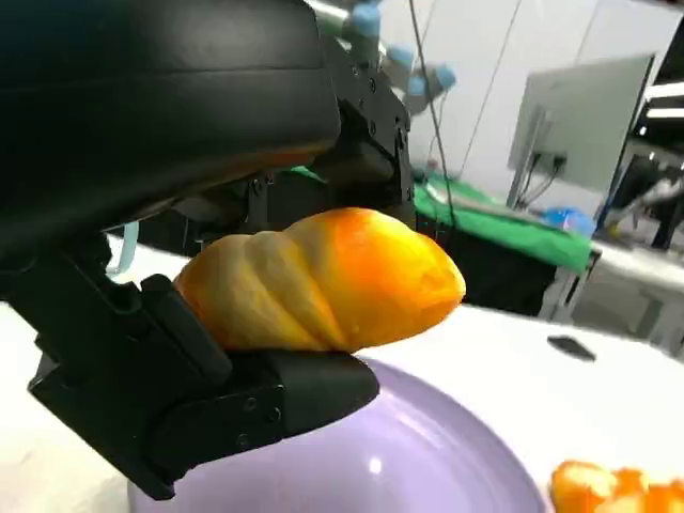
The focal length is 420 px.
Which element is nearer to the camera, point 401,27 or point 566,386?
point 566,386

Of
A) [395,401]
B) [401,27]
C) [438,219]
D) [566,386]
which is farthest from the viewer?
[401,27]

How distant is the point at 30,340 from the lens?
0.269 meters

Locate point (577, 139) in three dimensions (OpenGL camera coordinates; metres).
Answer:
(0.649, 0.337, -1.178)

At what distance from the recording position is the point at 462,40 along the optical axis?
208.0 centimetres

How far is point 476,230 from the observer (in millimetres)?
806

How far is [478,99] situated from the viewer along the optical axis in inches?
84.63

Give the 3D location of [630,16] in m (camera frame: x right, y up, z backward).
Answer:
(1.360, 1.170, -2.005)

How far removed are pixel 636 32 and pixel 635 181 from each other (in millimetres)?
766

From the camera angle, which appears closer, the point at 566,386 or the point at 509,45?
the point at 566,386

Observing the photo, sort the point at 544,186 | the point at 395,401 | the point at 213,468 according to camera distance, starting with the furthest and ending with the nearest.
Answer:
the point at 544,186 > the point at 395,401 > the point at 213,468

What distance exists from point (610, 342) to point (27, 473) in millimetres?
624

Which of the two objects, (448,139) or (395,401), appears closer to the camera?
(395,401)

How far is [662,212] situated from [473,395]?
1.956 metres

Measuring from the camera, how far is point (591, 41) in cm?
204.3

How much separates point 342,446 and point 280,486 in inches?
1.92

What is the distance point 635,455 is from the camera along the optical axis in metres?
0.313

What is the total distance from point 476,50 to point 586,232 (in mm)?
1403

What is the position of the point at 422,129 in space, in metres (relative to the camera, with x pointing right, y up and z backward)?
(0.374, 0.644, -2.102)

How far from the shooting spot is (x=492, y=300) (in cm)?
83.7

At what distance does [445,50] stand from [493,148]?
550 mm

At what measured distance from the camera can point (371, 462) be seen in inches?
9.33

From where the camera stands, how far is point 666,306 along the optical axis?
91.8cm
